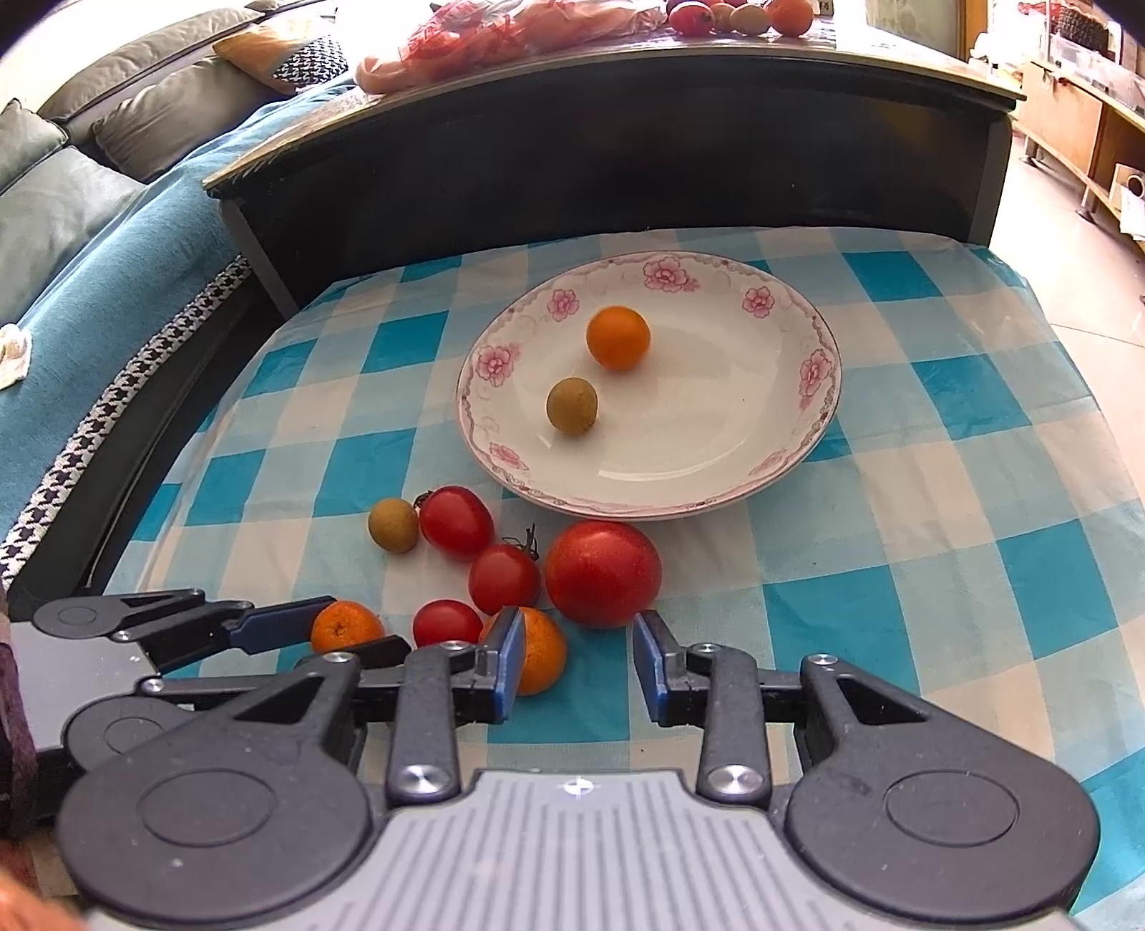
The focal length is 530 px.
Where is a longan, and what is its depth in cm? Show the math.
Position in the image: (571, 407)
Endpoints: (572, 377), (572, 437)
Span in pixels = 437 - 377 = 60 px
Real span ~ 2.8 cm
Distance = focal length * real span / span in pixels = 530 * 2.8 / 60 = 24.7 cm
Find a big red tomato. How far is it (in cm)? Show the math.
Position in the image: (603, 573)
Endpoints: (542, 575), (662, 575)
Span in pixels = 662 - 542 = 120 px
Real span ~ 4.4 cm
Distance = focal length * real span / span in pixels = 530 * 4.4 / 120 = 19.4 cm
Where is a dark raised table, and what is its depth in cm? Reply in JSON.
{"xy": [609, 144], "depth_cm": 30.1}
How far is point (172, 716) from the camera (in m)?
0.111
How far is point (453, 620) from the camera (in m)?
0.198
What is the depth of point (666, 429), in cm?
24.8
